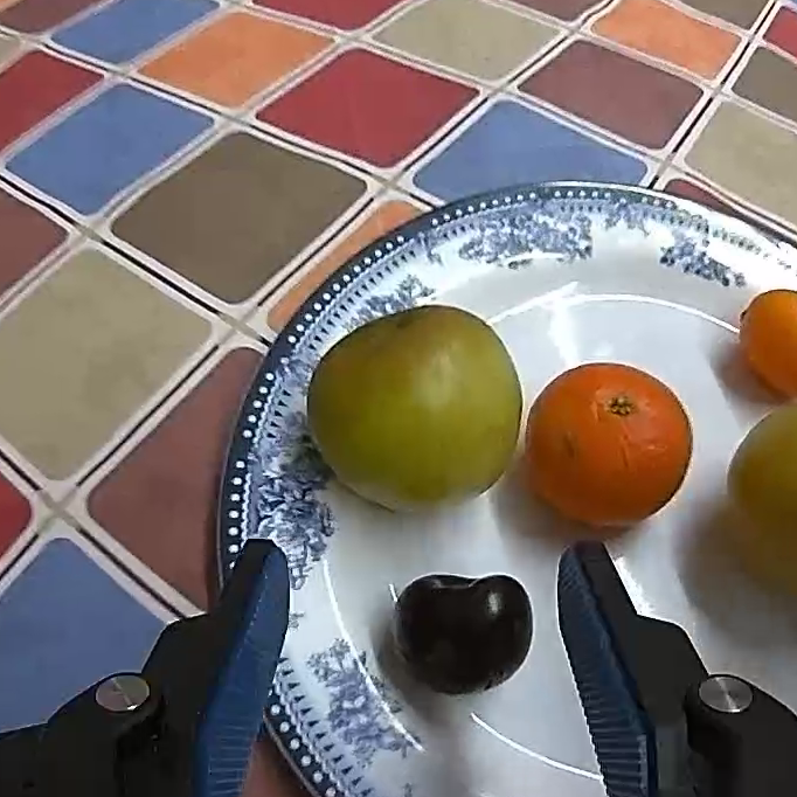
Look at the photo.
Quick one: depth of the bigger round orange located at [609, 439]? No need to be exact.
=> 16 centimetres
The dark plum width? No need to be exact.
=> 3 centimetres
